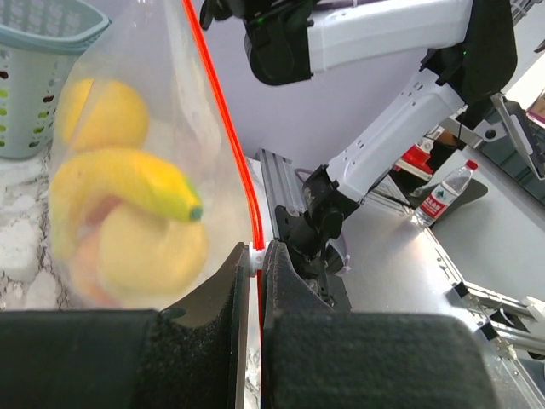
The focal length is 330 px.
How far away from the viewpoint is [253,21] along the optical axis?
327 mm

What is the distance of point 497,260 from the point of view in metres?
2.151

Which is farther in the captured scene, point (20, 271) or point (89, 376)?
point (20, 271)

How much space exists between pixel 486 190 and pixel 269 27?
8.285 feet

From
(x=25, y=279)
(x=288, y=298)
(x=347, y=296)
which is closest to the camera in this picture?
(x=288, y=298)

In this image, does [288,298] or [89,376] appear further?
[288,298]

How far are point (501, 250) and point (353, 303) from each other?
6.843 feet

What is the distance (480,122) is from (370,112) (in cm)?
28.4

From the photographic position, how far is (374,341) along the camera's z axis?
31mm

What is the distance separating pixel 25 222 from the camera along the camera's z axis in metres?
0.365

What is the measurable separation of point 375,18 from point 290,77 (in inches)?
4.14

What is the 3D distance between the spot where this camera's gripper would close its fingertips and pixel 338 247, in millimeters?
531

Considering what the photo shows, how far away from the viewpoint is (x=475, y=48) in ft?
1.203

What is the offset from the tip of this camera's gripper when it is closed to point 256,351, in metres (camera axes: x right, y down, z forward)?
(0.005, 0.002, -0.102)

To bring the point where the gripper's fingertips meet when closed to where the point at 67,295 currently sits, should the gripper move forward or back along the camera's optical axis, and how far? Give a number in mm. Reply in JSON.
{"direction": "forward", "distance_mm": 184}

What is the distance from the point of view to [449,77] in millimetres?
397

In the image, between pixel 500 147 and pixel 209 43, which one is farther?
pixel 500 147

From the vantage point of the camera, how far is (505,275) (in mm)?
2085

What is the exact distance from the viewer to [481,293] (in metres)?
0.807

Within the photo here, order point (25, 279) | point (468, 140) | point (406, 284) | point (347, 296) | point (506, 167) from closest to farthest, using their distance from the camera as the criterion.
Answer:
point (25, 279), point (347, 296), point (406, 284), point (468, 140), point (506, 167)

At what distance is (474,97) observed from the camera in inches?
15.80

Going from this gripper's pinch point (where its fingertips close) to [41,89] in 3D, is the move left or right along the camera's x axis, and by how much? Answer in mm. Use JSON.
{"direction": "left", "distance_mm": 252}

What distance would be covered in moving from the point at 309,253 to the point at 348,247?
156mm

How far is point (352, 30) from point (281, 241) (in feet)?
1.154

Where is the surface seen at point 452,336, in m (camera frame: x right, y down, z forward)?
(0.017, 0.012, 0.032)

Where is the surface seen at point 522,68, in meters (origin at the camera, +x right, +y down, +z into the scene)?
(1.761, -1.002, 2.356)

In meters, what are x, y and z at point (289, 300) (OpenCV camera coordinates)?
(0.003, 0.023, 0.083)
